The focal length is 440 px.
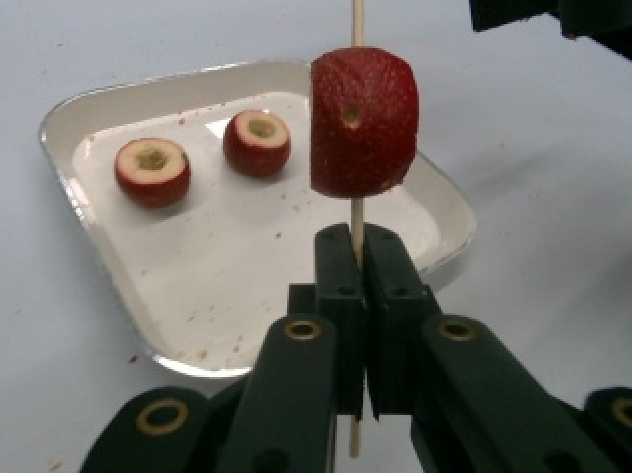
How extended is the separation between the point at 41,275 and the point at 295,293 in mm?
117

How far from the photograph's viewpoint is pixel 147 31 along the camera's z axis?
10.65 inches

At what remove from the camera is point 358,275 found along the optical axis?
0.272ft

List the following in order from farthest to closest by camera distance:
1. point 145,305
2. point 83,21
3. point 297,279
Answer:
point 83,21 → point 297,279 → point 145,305

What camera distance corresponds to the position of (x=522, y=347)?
6.98 inches

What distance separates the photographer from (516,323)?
184 mm

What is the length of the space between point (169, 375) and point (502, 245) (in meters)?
0.162

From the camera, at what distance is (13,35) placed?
241 mm

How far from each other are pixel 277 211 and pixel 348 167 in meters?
0.113

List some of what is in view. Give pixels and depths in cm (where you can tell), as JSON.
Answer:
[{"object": "thin wooden skewer", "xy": [356, 223]}, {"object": "white tray", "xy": [215, 287], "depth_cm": 16.3}]

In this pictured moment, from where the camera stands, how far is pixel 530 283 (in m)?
0.201

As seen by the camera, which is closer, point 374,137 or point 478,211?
point 374,137

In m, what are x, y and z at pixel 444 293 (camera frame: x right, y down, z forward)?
(0.055, 0.024, 0.187)

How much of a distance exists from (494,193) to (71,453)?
221 mm

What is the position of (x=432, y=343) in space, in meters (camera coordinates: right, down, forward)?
(0.018, 0.016, 0.067)

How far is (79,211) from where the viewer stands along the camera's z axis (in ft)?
0.500

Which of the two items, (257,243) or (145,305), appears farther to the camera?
(257,243)

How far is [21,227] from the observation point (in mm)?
165
